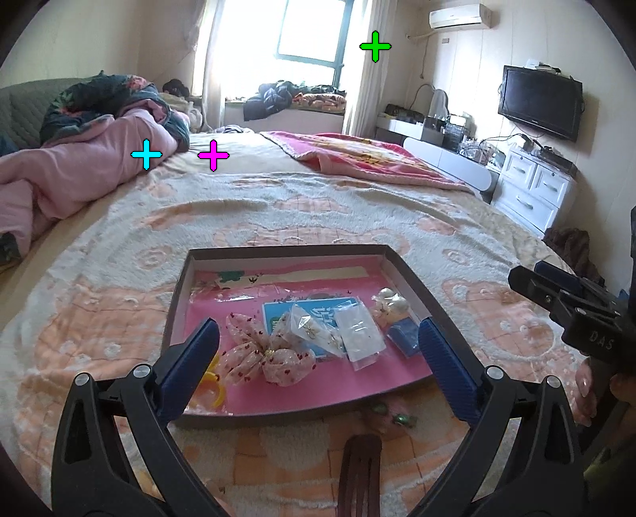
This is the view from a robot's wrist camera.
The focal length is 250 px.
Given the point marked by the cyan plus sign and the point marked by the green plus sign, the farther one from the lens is the point marked by the green plus sign.
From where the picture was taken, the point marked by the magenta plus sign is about 89 centimeters away.
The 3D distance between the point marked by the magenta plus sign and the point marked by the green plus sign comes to 252 centimeters.
